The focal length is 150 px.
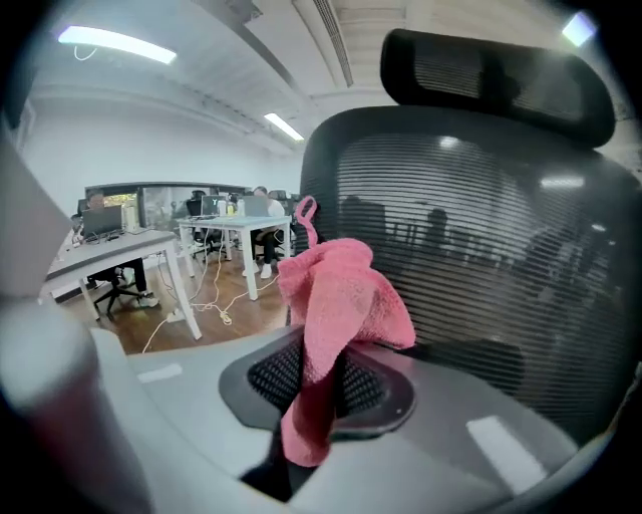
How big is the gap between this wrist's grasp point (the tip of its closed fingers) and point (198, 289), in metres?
1.889

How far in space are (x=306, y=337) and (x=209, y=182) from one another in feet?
11.901

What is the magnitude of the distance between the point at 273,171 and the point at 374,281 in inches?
184.69

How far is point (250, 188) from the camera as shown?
352.0 centimetres

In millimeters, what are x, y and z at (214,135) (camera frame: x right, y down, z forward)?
(-2157, -2363, 2178)

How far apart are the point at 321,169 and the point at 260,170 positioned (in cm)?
438.7

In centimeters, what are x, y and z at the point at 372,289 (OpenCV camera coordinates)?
(2.9, 2.1, 8.3)

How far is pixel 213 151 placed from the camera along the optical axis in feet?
7.577

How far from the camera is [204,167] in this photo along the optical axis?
7.459ft

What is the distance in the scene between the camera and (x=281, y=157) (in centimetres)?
374.7

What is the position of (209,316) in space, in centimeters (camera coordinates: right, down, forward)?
(-95.5, 53.9, 105.3)

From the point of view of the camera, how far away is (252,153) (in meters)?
3.182

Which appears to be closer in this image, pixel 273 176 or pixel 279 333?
pixel 279 333

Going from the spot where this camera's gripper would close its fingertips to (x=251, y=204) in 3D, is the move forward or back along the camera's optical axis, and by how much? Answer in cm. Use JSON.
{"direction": "forward", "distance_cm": 130.3}

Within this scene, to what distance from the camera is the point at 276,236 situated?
73.39 inches

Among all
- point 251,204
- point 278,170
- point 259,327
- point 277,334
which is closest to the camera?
point 277,334

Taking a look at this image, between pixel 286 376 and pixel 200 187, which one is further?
pixel 200 187

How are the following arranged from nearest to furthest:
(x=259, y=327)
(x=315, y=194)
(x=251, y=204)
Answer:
1. (x=315, y=194)
2. (x=259, y=327)
3. (x=251, y=204)

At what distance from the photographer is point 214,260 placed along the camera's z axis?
2.132 metres

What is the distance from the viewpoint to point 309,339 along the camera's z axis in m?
0.080

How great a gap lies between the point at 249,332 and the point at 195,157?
3.167m

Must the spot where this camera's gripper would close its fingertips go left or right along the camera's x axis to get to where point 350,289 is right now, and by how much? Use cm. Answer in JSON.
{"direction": "right", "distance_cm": 2.3}

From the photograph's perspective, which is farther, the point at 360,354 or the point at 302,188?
the point at 302,188

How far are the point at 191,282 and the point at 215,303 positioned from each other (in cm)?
63.8

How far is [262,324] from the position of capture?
3.587ft

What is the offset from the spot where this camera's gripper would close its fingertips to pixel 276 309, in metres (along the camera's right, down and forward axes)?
(-0.404, 0.457, 1.178)

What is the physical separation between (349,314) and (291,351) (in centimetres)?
3.9
